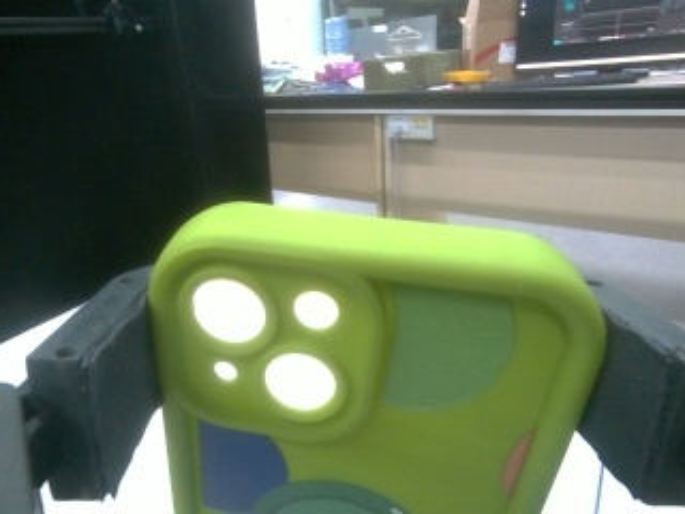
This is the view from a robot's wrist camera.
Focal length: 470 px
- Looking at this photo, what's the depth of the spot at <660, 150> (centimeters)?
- 135.5 cm
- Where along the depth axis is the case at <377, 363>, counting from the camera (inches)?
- 3.2 in
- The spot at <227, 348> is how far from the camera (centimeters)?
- 8.4 cm
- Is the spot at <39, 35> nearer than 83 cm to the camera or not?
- Nope
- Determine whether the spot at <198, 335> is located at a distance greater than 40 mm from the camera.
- Yep
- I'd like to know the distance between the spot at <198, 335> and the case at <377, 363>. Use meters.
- 0.033 m
